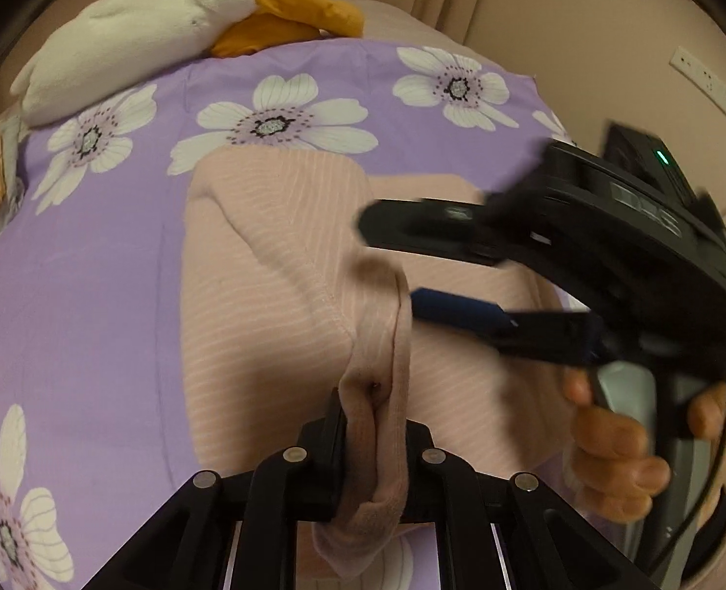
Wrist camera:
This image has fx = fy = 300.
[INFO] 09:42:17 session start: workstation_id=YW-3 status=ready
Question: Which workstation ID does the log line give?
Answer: YW-3

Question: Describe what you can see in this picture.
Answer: A black gripper pinches a pale pink ribbed garment lying on purple floral fabric, while a hand holds another black gripper device at the right and a white and orange-yellow plush item lies at the back.

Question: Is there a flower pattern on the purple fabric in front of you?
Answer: Yes, white flowers.

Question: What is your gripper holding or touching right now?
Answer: A fold of pale pink ribbed fabric.

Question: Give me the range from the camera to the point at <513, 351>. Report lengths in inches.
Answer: 5.6 inches

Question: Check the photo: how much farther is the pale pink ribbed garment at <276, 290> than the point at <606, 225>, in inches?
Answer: 3.2 inches

